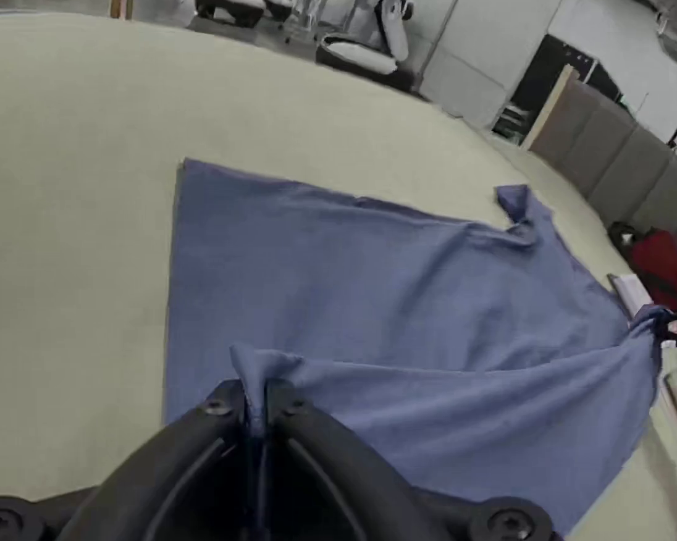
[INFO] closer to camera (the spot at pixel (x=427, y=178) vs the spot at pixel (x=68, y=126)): the spot at pixel (x=68, y=126)
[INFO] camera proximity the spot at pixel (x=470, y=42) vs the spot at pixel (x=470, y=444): the spot at pixel (x=470, y=444)
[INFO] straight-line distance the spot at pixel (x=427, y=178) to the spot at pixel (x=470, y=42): 2929 mm
